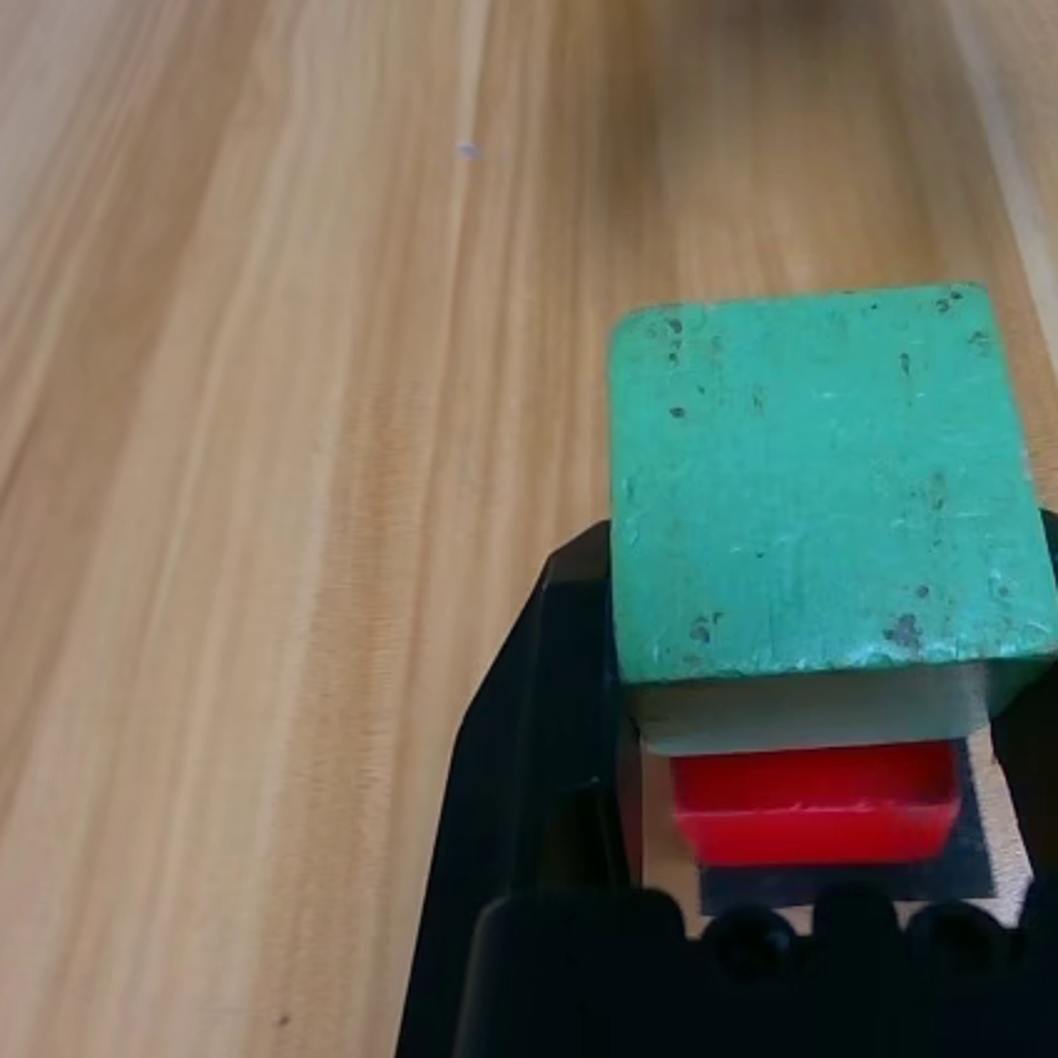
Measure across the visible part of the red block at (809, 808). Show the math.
Actual size: about 3.8 cm
Opposite edges: (676, 816), (959, 799)
Size in the image = sqrt((959 - 676)^2 + (816 - 799)^2) = 284 px
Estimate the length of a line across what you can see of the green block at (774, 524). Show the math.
Actual size: about 4.0 cm
Opposite edges: (612, 537), (1037, 504)
Size in the image = sqrt((1037 - 612)^2 + (537 - 504)^2) = 426 px
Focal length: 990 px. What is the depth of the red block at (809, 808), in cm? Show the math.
Distance from the camera = focal length * actual size / size in the image = 990 * 3.8 / 284 = 13.2 cm
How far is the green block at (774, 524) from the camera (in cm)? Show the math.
Distance from the camera = focal length * actual size / size in the image = 990 * 4.0 / 426 = 9.3 cm
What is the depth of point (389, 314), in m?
0.244
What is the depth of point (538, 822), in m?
0.077
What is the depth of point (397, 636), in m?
0.199
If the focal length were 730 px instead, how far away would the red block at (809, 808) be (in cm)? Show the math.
Distance from the camera = focal length * actual size / size in the image = 730 * 3.8 / 284 = 9.8 cm
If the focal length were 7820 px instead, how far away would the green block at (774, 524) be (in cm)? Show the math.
Distance from the camera = focal length * actual size / size in the image = 7820 * 4.0 / 426 = 73.4 cm
